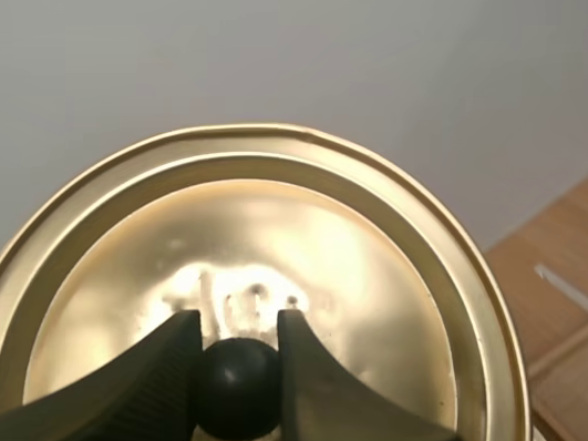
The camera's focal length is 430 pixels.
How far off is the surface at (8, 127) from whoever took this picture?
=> 10.0 inches.
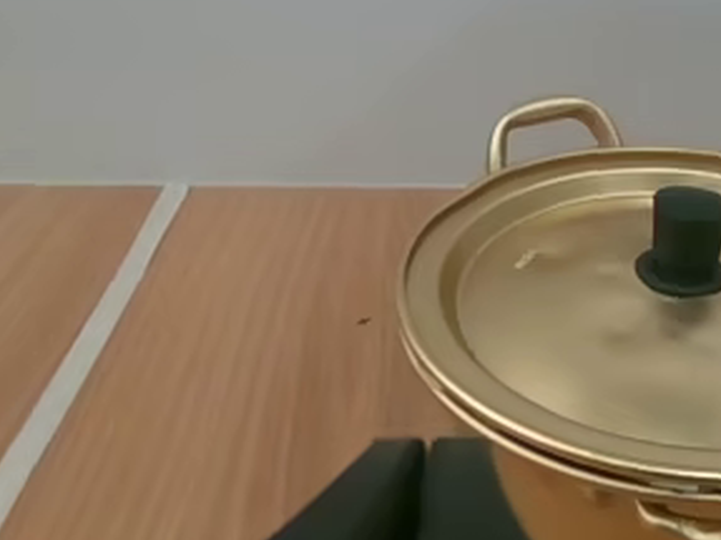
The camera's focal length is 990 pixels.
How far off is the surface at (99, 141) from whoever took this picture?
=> 19.8 inches.
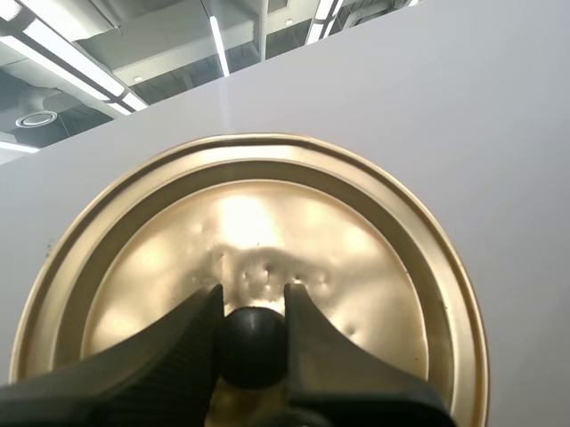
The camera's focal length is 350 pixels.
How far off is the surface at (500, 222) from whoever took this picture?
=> 12.1 inches.
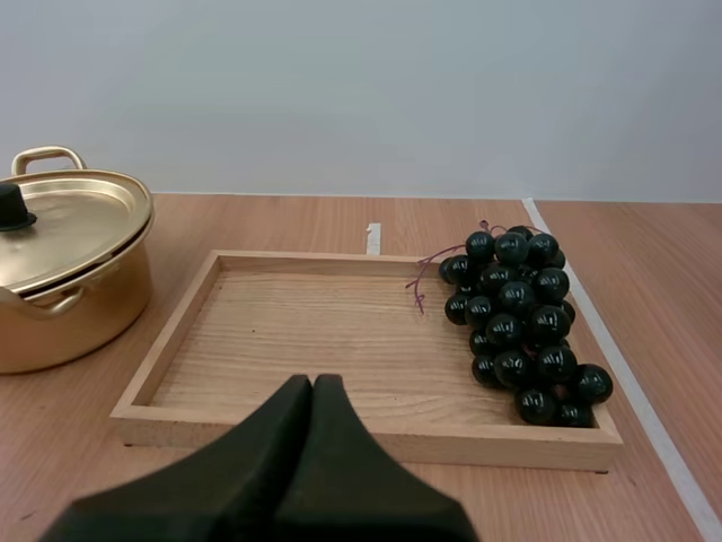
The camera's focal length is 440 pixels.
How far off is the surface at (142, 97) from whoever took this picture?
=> 16.9 inches.
